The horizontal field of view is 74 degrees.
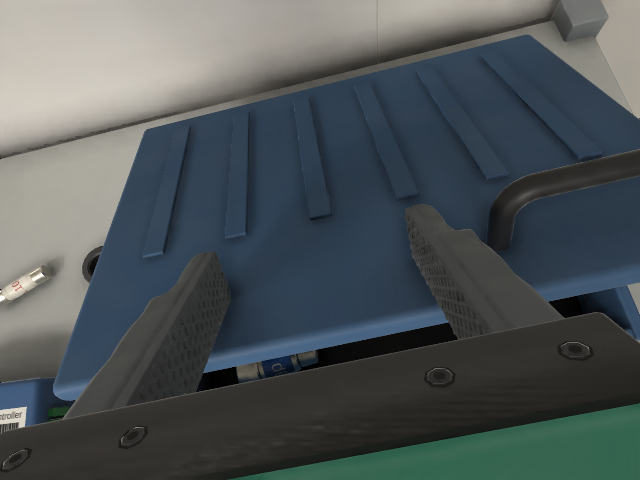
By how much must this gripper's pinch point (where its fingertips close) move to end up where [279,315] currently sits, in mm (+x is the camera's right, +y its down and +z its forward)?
(-15, 26, -5)

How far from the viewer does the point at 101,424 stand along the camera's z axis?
74mm

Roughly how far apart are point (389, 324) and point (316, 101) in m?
0.191

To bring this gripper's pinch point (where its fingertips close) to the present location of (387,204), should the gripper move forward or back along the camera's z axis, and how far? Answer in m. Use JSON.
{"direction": "forward", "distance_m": 0.029}

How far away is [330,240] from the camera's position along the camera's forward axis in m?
0.205

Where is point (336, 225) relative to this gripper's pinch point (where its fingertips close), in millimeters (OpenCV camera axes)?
(10, -14, 26)

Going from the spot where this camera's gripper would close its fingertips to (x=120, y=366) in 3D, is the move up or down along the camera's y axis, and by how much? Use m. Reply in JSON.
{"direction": "down", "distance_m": 0.027}

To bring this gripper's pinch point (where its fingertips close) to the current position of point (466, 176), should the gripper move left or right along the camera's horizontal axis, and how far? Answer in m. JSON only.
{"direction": "right", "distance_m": 0.077}

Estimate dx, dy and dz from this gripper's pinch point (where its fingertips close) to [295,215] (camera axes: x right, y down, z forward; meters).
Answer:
(-0.011, -0.019, 0.037)

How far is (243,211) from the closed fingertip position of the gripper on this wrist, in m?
0.063

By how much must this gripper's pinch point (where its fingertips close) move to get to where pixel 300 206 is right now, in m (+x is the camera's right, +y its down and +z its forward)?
(-0.008, -0.024, 0.042)

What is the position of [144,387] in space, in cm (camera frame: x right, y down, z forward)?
(-4.3, 3.6, 10.4)

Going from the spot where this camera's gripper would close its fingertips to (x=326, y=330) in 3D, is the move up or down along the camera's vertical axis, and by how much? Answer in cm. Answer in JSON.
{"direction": "down", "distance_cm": 3.0}

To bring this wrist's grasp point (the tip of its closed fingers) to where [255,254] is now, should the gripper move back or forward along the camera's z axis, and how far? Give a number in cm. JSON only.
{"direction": "forward", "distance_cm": 2.3}

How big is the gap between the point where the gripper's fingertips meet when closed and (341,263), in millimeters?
15

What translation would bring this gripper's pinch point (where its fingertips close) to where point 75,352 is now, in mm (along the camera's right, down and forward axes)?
(-107, 44, 4)

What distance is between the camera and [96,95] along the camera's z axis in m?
0.401

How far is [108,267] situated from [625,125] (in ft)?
0.917

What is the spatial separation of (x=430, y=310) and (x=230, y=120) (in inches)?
8.40

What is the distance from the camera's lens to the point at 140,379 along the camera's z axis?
10.5 cm
